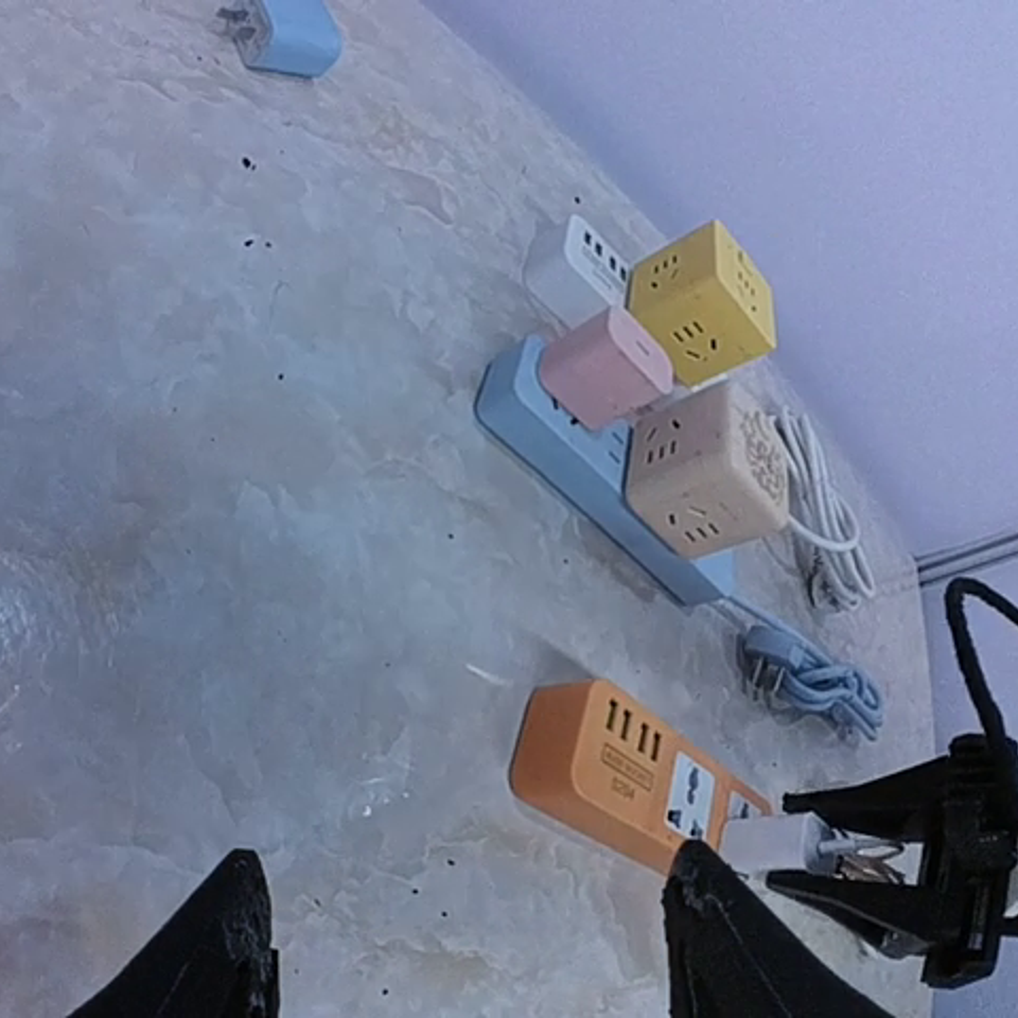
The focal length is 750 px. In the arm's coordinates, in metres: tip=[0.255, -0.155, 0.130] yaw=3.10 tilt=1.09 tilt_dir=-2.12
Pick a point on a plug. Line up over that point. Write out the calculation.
Plug: at (575, 274)
Going straight down, the gripper lands at: (152, 844)
Error right in the image ≈ 0.172 m
Error up in the image ≈ 0.273 m
Image right, in the arm's axes = (cos(yaw), sin(yaw)) = (cos(3.10), sin(3.10)) = (-0.999, 0.042)
Image up, in the arm's axes = (-sin(yaw), cos(yaw)) = (-0.042, -0.999)
Move = error right × image right + error up × image up = 0.172 × (-0.999, 0.042) + 0.273 × (-0.042, -0.999) = (-0.183, -0.266) m
Target = tip + move = (0.255, -0.155) + (-0.183, -0.266) = (0.072, -0.421) m
Length of the move = √((-0.183)² + (-0.266)²) = 0.323 m
Lined up to begin with (within 0.02 m)? 0.323 ≥ 0.02, so no
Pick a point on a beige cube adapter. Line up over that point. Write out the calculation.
Beige cube adapter: at (707, 486)
Going straight down, the gripper lands at: (152, 844)
Error right in the image ≈ 0.191 m
Error up in the image ≈ 0.141 m
Image right, in the arm's axes = (cos(yaw), sin(yaw)) = (cos(3.10), sin(3.10)) = (-0.999, 0.042)
Image up, in the arm's axes = (-sin(yaw), cos(yaw)) = (-0.042, -0.999)
Move = error right × image right + error up × image up = 0.191 × (-0.999, 0.042) + 0.141 × (-0.042, -0.999) = (-0.197, -0.133) m
Target = tip + move = (0.255, -0.155) + (-0.197, -0.133) = (0.058, -0.288) m
Length of the move = √((-0.197)² + (-0.133)²) = 0.238 m
Lined up to begin with (within 0.02 m)? 0.238 ≥ 0.02, so no
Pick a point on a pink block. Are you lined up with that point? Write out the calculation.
Pink block: at (605, 370)
Going straight down, the gripper lands at: (152, 844)
Error right in the image ≈ 0.143 m
Error up in the image ≈ 0.184 m
Image right, in the arm's axes = (cos(yaw), sin(yaw)) = (cos(3.10), sin(3.10)) = (-0.999, 0.042)
Image up, in the arm's axes = (-sin(yaw), cos(yaw)) = (-0.042, -0.999)
Move = error right × image right + error up × image up = 0.143 × (-0.999, 0.042) + 0.184 × (-0.042, -0.999) = (-0.151, -0.178) m
Target = tip + move = (0.255, -0.155) + (-0.151, -0.178) = (0.104, -0.333) m
Length of the move = √((-0.151)² + (-0.178)²) = 0.233 m
Lined up (within 0.02 m)? 0.233 ≥ 0.02, so no
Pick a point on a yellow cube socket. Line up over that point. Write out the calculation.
Yellow cube socket: at (698, 295)
Going straight down, the gripper lands at: (152, 844)
Error right in the image ≈ 0.207 m
Error up in the image ≈ 0.250 m
Image right, in the arm's axes = (cos(yaw), sin(yaw)) = (cos(3.10), sin(3.10)) = (-0.999, 0.042)
Image up, in the arm's axes = (-sin(yaw), cos(yaw)) = (-0.042, -0.999)
Move = error right × image right + error up × image up = 0.207 × (-0.999, 0.042) + 0.250 × (-0.042, -0.999) = (-0.217, -0.241) m
Target = tip + move = (0.255, -0.155) + (-0.217, -0.241) = (0.038, -0.396) m
Length of the move = √((-0.217)² + (-0.241)²) = 0.324 m
Lined up to begin with (within 0.02 m)? 0.324 ≥ 0.02, so no
